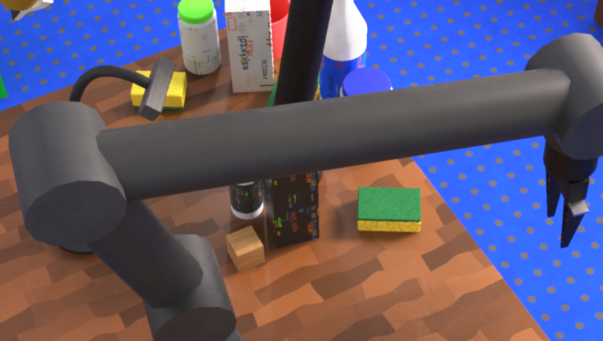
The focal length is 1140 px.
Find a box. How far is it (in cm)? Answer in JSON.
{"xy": [249, 45], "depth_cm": 188.8}
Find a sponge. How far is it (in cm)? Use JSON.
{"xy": [389, 209], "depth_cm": 176.9}
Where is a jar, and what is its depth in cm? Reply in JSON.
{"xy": [199, 35], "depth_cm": 192.4}
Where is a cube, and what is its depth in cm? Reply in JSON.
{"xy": [245, 249], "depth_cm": 171.5}
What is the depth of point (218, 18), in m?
3.324
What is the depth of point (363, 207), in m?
1.773
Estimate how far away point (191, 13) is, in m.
1.903
